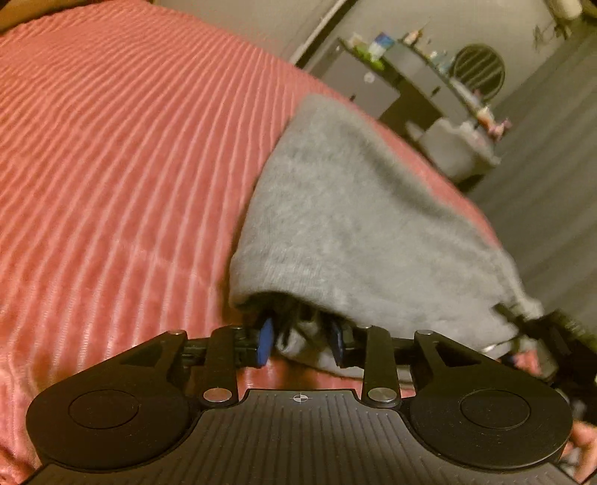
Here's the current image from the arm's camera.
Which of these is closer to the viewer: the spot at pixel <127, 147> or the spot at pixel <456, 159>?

That's the spot at pixel <127, 147>.

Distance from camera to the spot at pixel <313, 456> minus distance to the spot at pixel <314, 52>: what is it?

Looks like -1.29 m.

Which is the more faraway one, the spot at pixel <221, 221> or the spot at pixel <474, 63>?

The spot at pixel <474, 63> is the farther one.

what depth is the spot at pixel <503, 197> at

The camera is 1.47 m from the spot at pixel <503, 197>.

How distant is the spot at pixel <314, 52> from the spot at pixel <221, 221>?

Close to 1.58 m.

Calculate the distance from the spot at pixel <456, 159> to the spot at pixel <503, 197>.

0.46 m

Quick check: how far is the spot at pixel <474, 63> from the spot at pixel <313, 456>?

About 2.28 m apart.

